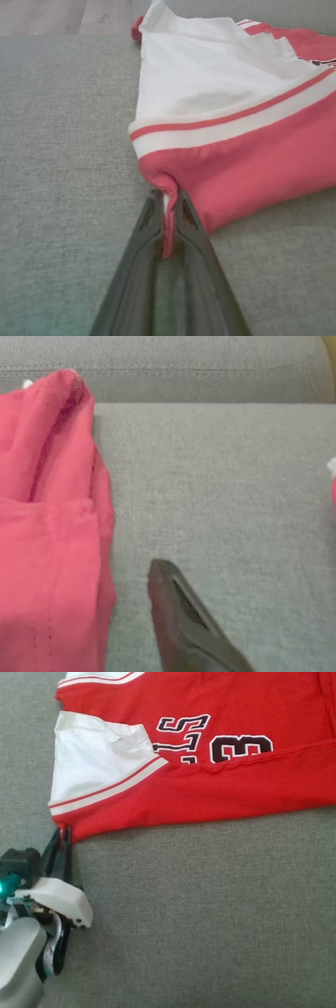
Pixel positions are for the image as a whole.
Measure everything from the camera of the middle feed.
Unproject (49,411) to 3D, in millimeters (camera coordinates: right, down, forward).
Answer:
(-65, -52, 233)

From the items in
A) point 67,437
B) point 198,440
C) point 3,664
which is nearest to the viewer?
point 3,664

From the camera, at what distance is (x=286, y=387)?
44.5cm

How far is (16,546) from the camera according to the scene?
0.475 ft

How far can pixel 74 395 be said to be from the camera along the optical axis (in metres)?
0.257

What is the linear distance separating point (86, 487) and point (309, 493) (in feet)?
0.340

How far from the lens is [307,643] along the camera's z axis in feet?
0.508

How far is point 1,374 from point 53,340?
0.064 metres

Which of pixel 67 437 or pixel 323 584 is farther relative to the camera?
pixel 67 437

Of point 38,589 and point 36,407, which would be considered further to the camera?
point 36,407

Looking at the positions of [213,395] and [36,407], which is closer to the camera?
[36,407]

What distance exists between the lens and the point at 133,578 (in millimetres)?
167

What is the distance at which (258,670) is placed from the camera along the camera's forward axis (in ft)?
0.474

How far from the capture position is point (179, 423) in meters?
0.280

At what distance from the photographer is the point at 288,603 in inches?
6.58

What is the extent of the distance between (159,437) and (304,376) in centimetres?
24.3

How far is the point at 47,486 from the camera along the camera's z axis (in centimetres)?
19.7

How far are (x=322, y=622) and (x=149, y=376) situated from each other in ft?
1.044

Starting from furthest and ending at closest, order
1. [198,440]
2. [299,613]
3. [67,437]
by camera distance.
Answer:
[198,440], [67,437], [299,613]

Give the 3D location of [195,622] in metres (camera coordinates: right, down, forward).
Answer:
(0.006, 0.024, 0.091)

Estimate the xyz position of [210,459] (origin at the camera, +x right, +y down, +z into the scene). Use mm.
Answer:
(21, -23, 241)

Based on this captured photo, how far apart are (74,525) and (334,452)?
0.161 meters
